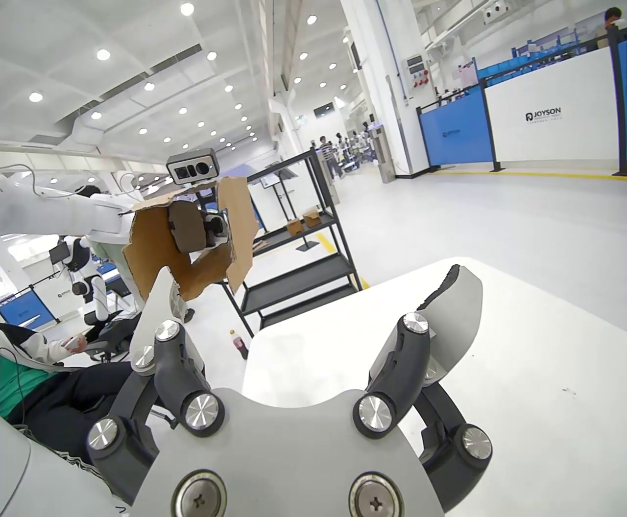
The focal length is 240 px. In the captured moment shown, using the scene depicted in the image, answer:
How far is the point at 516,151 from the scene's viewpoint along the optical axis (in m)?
2.75

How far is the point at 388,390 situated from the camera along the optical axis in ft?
0.21

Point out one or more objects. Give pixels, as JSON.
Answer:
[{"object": "carton", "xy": [147, 245]}]

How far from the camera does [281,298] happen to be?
146.0cm

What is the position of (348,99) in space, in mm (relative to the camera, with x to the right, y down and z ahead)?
(1171, -3742, 5477)

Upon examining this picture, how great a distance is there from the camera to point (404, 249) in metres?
2.21

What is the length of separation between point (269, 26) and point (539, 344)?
16.715 feet

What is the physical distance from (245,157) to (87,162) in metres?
3.11

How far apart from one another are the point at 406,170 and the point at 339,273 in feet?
11.89

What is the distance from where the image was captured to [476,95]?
9.429ft

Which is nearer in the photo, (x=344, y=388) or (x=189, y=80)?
(x=344, y=388)

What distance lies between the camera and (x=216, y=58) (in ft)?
13.37

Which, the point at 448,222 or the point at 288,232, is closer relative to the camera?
the point at 288,232

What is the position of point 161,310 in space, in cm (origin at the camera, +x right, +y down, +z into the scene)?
(-5.7, 2.3, 9.7)

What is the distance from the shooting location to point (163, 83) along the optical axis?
406.9cm

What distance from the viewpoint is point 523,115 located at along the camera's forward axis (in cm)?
247.0

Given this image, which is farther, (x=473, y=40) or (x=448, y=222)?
(x=473, y=40)

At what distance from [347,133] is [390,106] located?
174.9cm
